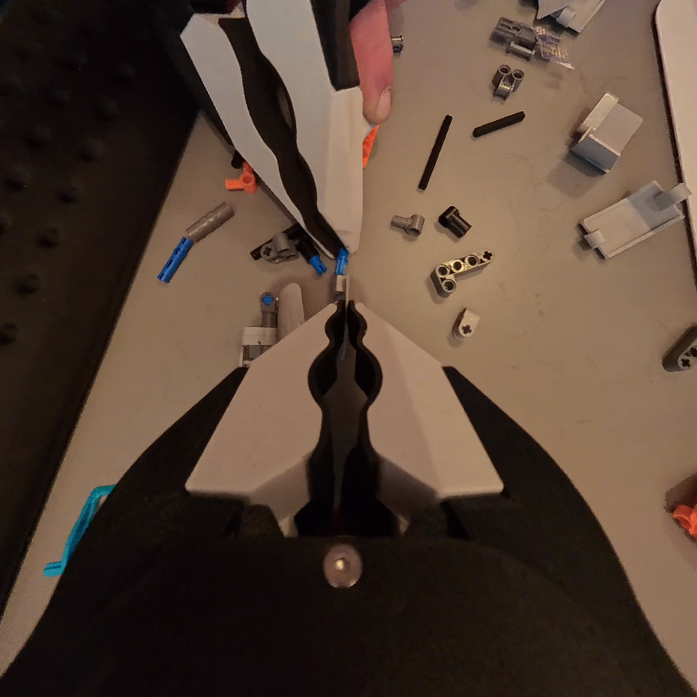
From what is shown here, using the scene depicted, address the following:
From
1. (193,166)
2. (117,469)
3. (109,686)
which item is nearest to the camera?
(109,686)

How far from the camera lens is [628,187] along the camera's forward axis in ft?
0.59

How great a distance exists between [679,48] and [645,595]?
299 mm

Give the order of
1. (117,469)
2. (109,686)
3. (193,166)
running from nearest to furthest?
(109,686) < (117,469) < (193,166)

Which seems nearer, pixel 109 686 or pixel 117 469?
pixel 109 686

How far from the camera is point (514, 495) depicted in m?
0.06

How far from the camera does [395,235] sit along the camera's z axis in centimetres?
17.1

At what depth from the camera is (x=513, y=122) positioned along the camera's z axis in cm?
18.1

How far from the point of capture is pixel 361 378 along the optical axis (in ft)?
0.36

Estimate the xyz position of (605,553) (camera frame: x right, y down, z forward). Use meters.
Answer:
(0.042, 0.034, 0.057)

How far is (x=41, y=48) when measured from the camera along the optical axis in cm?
15.2

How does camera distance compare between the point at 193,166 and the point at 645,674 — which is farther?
the point at 193,166

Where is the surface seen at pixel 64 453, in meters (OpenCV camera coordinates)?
(-0.122, 0.045, 0.145)

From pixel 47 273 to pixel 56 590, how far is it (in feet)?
0.45

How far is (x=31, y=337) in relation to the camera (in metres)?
0.13

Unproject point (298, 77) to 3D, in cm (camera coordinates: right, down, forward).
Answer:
(-1.7, -9.2, 10.9)

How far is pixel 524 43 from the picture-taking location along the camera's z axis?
0.19 meters

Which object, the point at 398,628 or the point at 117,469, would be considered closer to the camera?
the point at 398,628

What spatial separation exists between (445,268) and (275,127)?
0.320ft

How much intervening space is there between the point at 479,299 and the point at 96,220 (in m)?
0.18

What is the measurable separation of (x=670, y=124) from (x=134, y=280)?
308mm

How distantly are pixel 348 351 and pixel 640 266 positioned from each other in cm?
16.1

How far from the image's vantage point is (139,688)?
4.0cm
